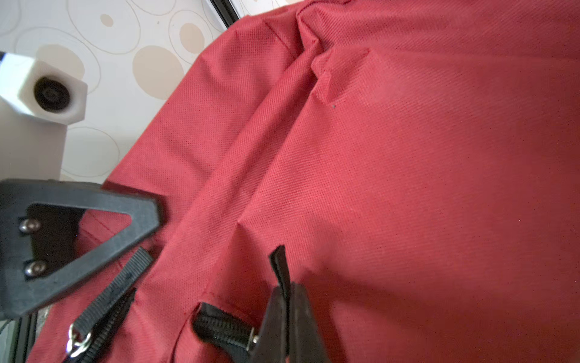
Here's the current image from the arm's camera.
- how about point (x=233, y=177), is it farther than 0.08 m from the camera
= Yes
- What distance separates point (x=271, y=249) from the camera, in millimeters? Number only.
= 108
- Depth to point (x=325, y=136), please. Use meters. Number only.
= 0.111
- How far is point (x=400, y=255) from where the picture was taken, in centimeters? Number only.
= 8.6
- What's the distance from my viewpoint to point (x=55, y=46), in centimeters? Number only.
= 35.9
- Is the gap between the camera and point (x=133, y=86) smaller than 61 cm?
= Yes
